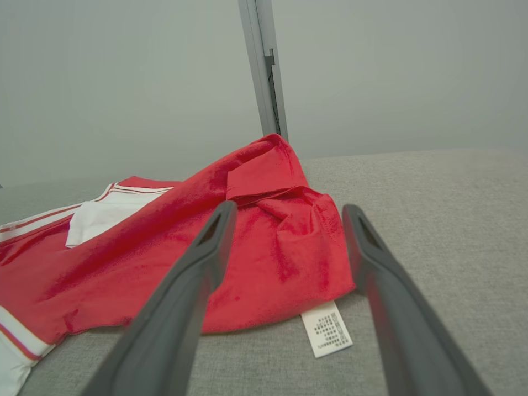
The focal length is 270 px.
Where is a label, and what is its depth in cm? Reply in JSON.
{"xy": [326, 329], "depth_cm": 17.6}
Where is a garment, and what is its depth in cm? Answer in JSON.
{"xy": [160, 248], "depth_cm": 25.0}
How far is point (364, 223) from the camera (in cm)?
9.3
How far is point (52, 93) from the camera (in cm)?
68.0
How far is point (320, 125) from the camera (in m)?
0.669
